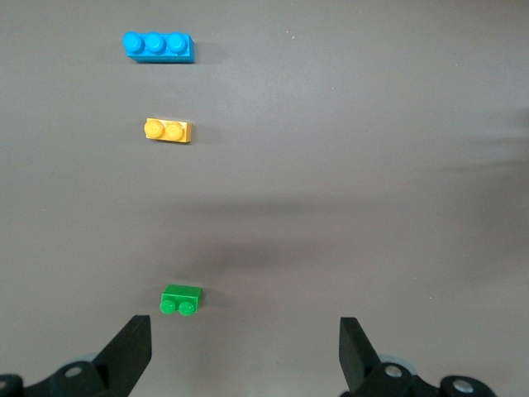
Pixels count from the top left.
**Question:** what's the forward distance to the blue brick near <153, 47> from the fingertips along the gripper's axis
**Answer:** Approx. 316 millimetres

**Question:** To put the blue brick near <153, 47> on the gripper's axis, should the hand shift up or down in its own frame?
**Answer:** Up

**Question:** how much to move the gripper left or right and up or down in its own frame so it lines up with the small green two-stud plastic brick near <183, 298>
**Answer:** Left: 136 millimetres, then down: 138 millimetres

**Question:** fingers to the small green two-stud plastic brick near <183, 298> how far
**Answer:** Approx. 425 millimetres

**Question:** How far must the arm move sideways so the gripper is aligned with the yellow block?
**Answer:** Left: 150 millimetres

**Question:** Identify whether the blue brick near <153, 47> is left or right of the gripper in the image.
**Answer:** Left

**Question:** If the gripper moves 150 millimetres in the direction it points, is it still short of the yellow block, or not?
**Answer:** Yes

